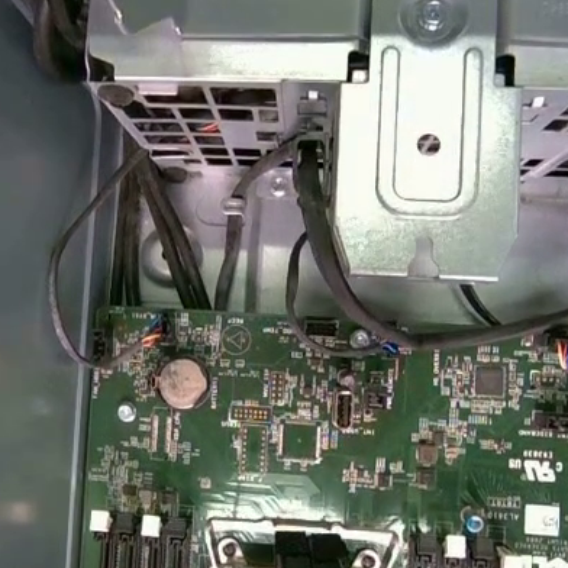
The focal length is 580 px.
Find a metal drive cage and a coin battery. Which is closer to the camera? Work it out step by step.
Metal drive cage: pixel (428, 139), depth ≈ 15.4 cm
Coin battery: pixel (180, 380), depth ≈ 23.1 cm
Depths: 15.4 < 23.1
Answer: metal drive cage
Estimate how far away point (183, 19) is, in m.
0.161
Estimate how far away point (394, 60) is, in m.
0.154
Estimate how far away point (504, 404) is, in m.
0.226
